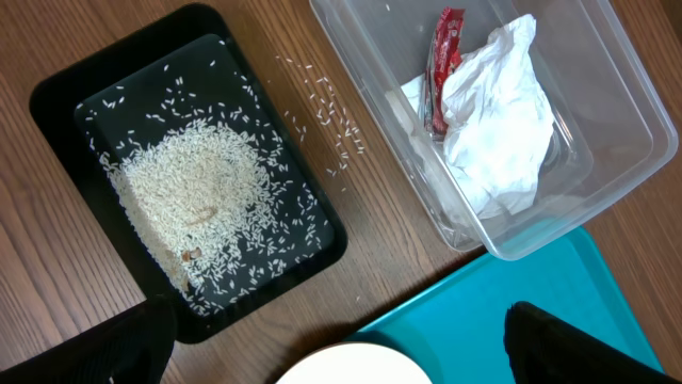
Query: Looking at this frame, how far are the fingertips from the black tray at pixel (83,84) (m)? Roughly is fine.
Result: The fingertips are 0.36 metres from the black tray at pixel (83,84).
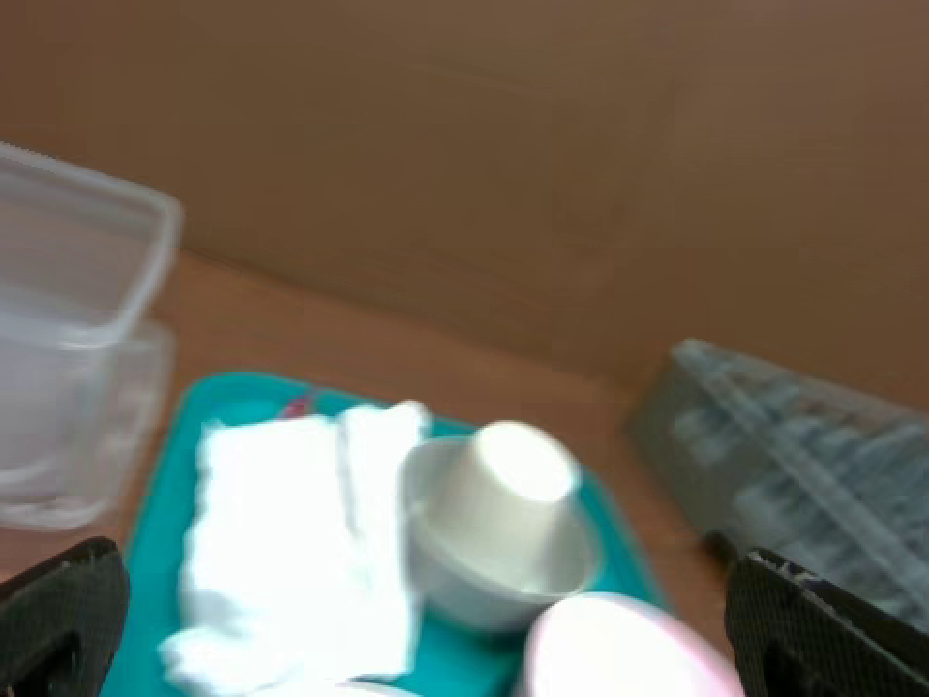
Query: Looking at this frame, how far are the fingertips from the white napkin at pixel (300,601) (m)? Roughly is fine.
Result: The fingertips are 0.21 metres from the white napkin at pixel (300,601).
